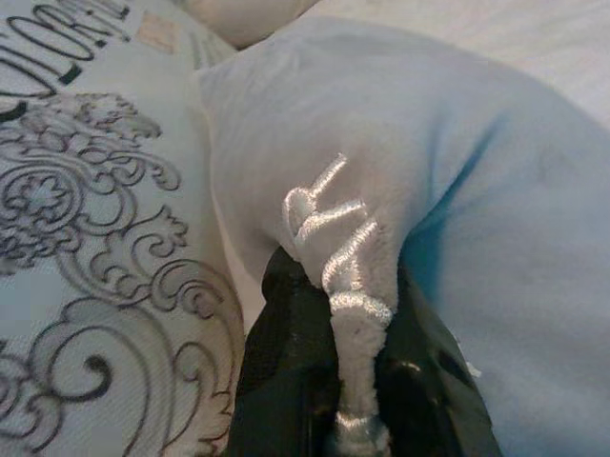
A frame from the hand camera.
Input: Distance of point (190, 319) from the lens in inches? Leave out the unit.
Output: 6.7
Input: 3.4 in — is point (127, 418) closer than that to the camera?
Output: No
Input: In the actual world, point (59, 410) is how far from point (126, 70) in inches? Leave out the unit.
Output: 11.2
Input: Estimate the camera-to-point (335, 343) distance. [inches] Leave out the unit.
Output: 2.4
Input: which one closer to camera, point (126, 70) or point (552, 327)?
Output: point (552, 327)
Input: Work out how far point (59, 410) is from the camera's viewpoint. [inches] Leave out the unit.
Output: 4.8
